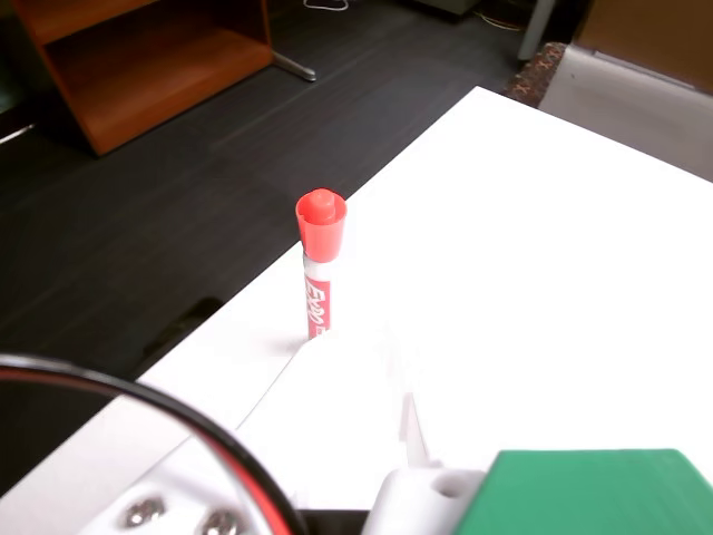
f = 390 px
Prompt: Depth estimate for the spot at <491, 221>, please.
Response: Somewhere near 0.9 ft.

Prompt: For this image, determine the depth of the spot at <387, 40>.
Response: 5.5 ft from the camera.

Prompt: What is the depth value of the spot at <410, 39>?
Response: I'd estimate 5.5 ft.

Prompt: Check whether the spot at <628, 210> lies at a greater depth than the spot at <498, 55>.
Response: No.

